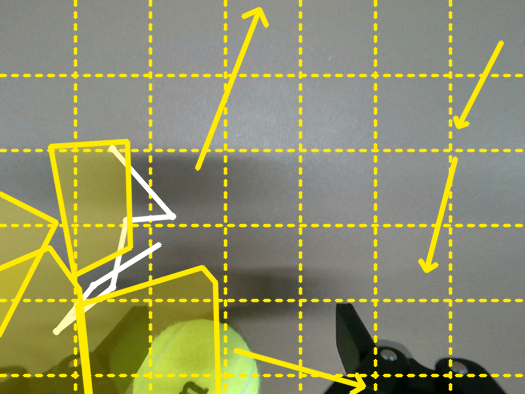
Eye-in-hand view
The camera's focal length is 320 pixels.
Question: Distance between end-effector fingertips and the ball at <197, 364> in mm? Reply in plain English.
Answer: Straight-line range from the fingertips to the ball at <197, 364>: 32 millimeters.

